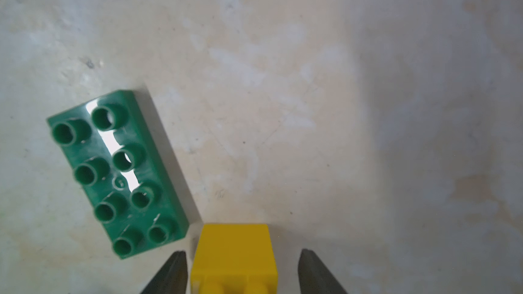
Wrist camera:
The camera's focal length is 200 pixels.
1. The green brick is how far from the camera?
~8.1 cm
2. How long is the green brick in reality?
~6.3 cm
